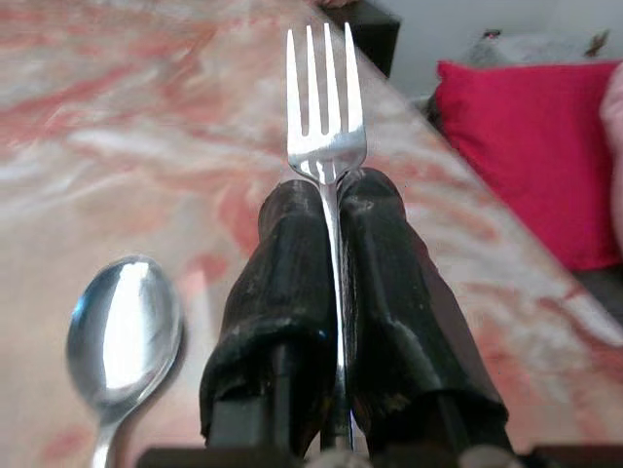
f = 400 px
The spot at [82, 179] closer than the spot at [233, 436]?
no
The spot at [308, 141] closer than the spot at [557, 295]?
yes
The spot at [120, 52] closer than the spot at [306, 175]?
no
How far is the spot at [120, 52] from the spot at [82, 179]? A rough figure will do.
That's roughly 8 in.
So how far away from us is the spot at [259, 44] in this picture? A rough figure will do.
Around 16 in.
If you measured straight from the spot at [308, 141] to the spot at [557, 295] with a ruler, what would you get? A rough figure will do.
Roughly 7 in in a straight line.
